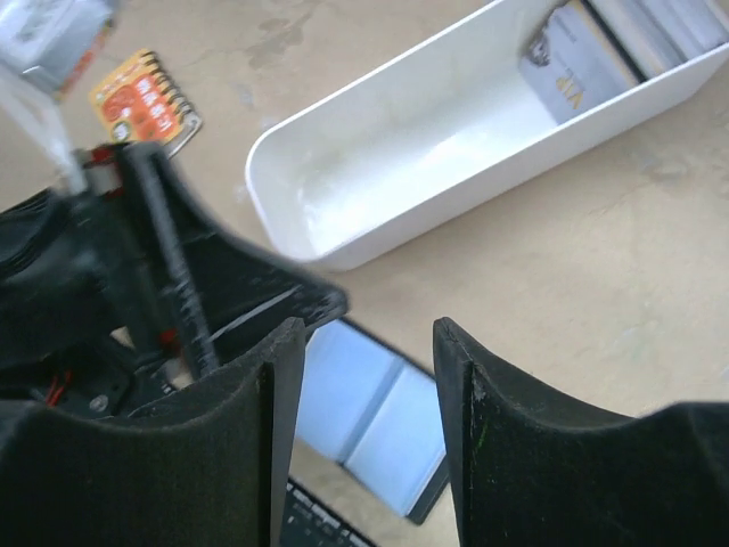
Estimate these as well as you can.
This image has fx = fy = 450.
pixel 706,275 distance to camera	31 cm
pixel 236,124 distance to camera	42 cm
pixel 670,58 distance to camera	28 cm
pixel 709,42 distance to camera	28 cm
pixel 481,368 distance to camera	10 cm
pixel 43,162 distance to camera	47 cm
